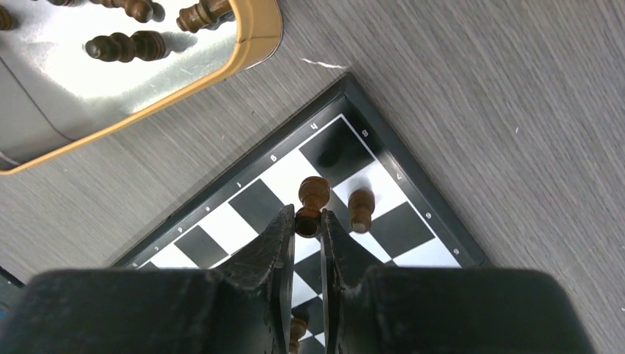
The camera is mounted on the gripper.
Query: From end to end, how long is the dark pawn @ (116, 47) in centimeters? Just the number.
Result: 4.2
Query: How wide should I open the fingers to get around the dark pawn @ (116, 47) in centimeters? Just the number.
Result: 1.3
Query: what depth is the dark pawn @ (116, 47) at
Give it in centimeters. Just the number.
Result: 15.2
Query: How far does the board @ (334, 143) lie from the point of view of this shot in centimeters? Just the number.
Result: 17.9
